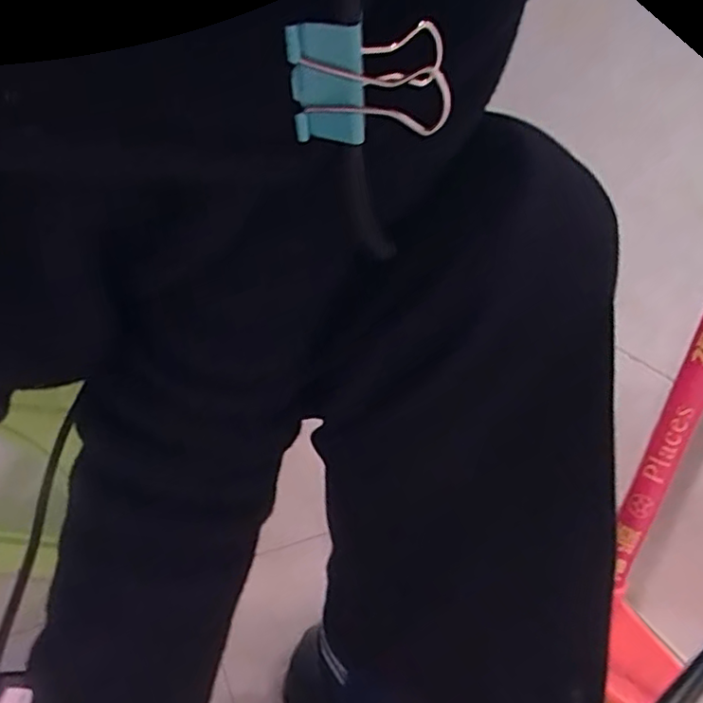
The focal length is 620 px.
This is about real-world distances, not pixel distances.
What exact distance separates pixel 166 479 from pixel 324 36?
0.701 feet

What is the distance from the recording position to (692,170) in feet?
1.529

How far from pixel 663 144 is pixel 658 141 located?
10mm

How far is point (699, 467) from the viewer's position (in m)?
0.520

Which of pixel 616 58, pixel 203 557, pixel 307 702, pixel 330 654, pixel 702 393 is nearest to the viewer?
pixel 203 557

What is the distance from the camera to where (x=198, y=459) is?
28.5 cm

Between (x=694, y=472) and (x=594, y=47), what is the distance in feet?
1.279

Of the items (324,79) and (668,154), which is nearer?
(324,79)

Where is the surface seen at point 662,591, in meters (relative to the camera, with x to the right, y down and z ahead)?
(0.288, 0.222, 0.571)

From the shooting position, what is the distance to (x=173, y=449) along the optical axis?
0.926ft

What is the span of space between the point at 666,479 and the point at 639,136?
1.079ft

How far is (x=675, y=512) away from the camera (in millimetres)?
546

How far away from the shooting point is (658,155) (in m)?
0.523

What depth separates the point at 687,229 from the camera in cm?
45.4

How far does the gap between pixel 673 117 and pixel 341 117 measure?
495 mm

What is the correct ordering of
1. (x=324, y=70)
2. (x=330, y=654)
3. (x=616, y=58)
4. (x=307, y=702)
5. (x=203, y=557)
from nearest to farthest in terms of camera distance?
(x=324, y=70)
(x=203, y=557)
(x=330, y=654)
(x=307, y=702)
(x=616, y=58)

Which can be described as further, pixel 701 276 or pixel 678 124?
pixel 678 124

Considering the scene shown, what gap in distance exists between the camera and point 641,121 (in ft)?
1.868

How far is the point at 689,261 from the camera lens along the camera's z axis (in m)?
0.443

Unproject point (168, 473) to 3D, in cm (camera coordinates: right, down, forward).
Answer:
(-8.4, 5.6, 28.2)

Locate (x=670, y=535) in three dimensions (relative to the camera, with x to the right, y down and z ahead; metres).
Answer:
(0.287, 0.166, 0.555)

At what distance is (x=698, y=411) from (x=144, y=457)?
0.331 metres
